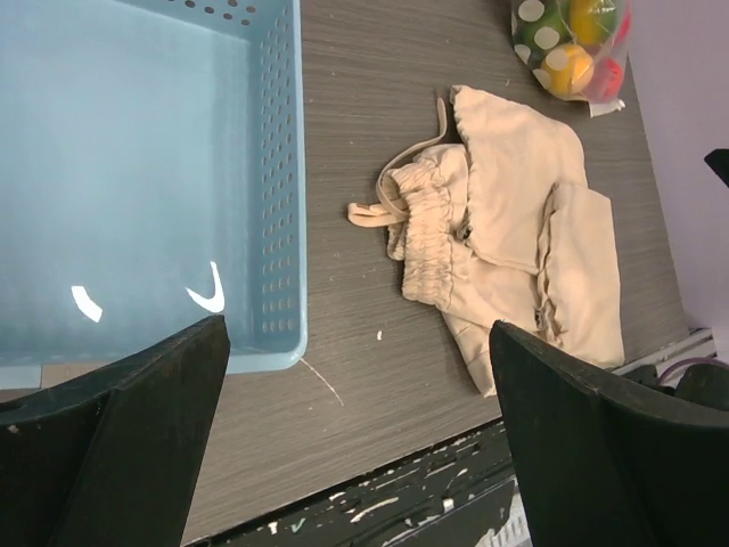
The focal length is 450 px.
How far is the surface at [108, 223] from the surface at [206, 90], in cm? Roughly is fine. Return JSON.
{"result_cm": 14}
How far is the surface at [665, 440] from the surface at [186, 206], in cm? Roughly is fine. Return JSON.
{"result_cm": 34}
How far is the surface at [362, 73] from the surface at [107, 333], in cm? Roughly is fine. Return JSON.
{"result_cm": 34}
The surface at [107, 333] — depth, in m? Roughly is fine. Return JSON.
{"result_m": 0.31}
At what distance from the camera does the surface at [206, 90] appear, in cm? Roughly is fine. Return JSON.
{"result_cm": 37}
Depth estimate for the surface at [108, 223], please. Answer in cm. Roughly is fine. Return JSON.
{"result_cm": 32}
